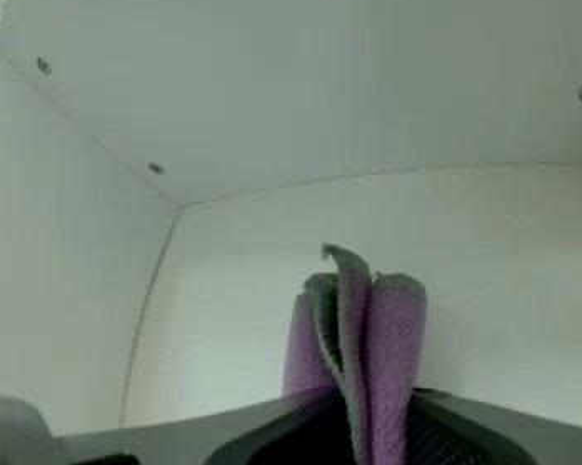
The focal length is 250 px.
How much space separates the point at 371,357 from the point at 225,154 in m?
0.17

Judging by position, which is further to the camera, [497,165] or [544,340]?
[497,165]

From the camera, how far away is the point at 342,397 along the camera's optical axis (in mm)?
82

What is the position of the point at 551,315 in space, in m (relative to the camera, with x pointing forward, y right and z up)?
(0.073, 0.121, -0.038)

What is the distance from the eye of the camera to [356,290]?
0.10 metres

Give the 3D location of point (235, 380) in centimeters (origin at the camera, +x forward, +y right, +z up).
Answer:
(15.2, -4.0, -9.4)

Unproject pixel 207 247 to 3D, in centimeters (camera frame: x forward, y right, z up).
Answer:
(22.8, -7.3, -1.2)

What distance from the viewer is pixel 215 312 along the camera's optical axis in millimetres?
188

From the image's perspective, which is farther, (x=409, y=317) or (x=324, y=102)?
(x=324, y=102)

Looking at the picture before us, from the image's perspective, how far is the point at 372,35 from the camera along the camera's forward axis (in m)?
0.10

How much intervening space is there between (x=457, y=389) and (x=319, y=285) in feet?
0.27

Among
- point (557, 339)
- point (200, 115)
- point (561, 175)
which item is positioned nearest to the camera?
point (557, 339)

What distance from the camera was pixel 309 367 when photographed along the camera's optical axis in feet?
0.32

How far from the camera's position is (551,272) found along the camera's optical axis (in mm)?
81

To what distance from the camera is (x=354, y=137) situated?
153 mm

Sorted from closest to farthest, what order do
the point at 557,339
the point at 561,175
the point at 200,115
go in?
1. the point at 557,339
2. the point at 561,175
3. the point at 200,115

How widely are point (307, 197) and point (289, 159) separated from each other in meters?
0.03

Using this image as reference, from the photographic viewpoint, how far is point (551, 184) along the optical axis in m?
0.10

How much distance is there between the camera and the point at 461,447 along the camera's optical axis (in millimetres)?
43

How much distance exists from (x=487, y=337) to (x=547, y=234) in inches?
2.73

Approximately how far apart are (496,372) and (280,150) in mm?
188

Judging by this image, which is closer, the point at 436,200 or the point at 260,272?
the point at 436,200

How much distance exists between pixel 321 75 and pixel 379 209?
3.35 inches
